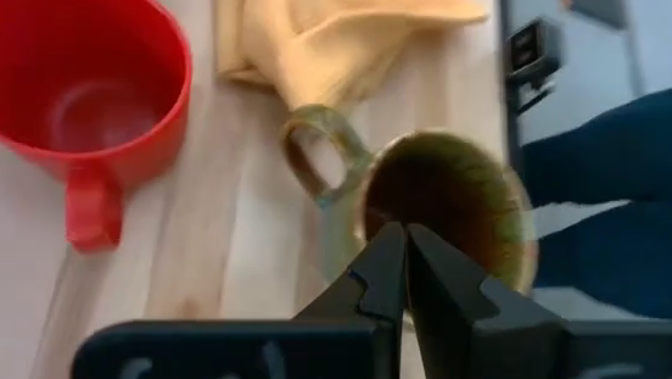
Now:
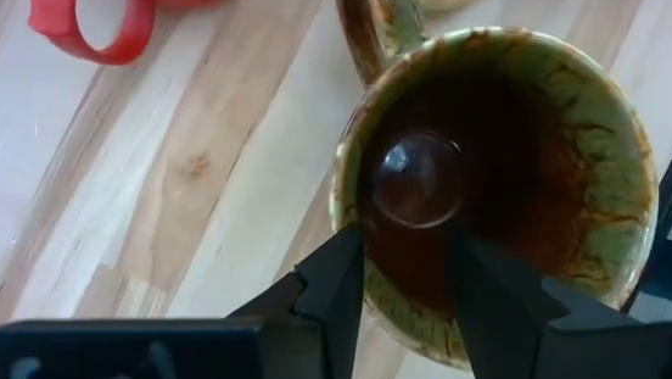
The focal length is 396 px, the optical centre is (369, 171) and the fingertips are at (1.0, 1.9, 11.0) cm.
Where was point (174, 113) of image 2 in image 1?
[151, 275]
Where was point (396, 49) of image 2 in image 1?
[353, 163]
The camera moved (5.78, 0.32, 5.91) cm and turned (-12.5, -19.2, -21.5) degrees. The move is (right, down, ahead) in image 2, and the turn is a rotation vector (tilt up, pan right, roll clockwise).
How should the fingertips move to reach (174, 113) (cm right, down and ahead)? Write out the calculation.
Match in image 1: (151, 275)
Lens distortion: small
With the camera's turn undone = (151, 275) rotated by (12.5, 19.2, 21.5) degrees = (297, 128)
Parallax in x = 297 - 174 = 123 px
Pixels from centre = 297 - 369 = -72 px
Depth = (focal length · move right - pixels from centre · move ahead) / parallax = (396 · 5.78 - (-72) · 5.91) / 123 = (2288.88 - (-425.52)) / 123 = 2714.4 / 123 = 22.1 cm
Right of the camera = (x - centre x) · depth / focal length = (174 - 369) · 22.1 / 396 = -10.9 cm
Down from the camera = (y - centre y) · depth / focal length = (113 - 171) · 22.1 / 396 = -3.2 cm
Offset = (right, down, depth) - fingertips = (-10.9, -3.2, 22.1) - (1.0, 1.9, 11.0) = (-11.9, -5.1, 11.1) cm
Between the fingers? no
